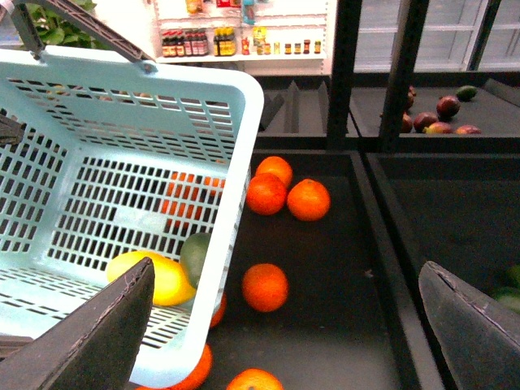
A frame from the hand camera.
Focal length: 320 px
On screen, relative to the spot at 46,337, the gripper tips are higher.
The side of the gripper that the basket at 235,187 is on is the left.
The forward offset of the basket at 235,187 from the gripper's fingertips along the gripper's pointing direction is 18.0 cm.
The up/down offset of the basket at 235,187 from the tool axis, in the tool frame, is 6.6 cm down.
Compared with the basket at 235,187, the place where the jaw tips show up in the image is lower.
